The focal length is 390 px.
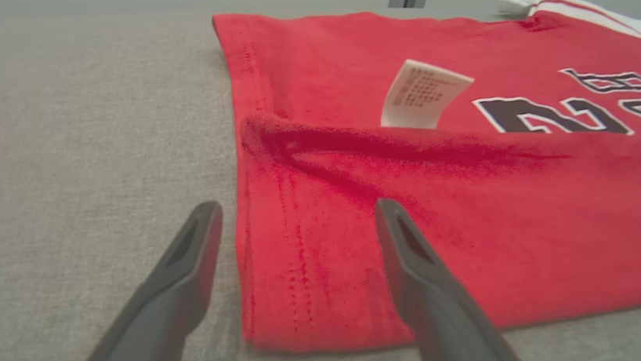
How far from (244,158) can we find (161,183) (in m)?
0.038

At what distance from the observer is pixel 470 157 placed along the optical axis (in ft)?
0.546

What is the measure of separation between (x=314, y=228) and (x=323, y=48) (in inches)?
5.15

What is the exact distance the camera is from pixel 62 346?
118mm

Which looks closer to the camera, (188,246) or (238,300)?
(188,246)

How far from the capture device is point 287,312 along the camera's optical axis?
0.123 metres

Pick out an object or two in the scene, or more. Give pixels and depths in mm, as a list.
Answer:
- red short-sleeved jersey [588, 212]: 157 mm
- small white care label [425, 93]: 153 mm

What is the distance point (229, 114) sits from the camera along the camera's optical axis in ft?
0.660

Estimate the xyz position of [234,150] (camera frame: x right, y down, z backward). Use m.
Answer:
(-0.041, -0.014, -0.182)

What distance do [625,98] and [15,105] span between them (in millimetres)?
353

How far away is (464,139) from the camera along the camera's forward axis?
0.165 metres

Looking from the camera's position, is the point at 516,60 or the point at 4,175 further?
the point at 516,60

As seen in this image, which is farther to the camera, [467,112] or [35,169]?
[467,112]

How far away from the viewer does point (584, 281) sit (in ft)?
0.461

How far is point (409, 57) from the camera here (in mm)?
256

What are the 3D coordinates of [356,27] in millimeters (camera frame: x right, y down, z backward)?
(25, -106, -265)

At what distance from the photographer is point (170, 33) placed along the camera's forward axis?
28.4 centimetres

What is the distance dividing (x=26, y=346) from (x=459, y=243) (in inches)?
5.73
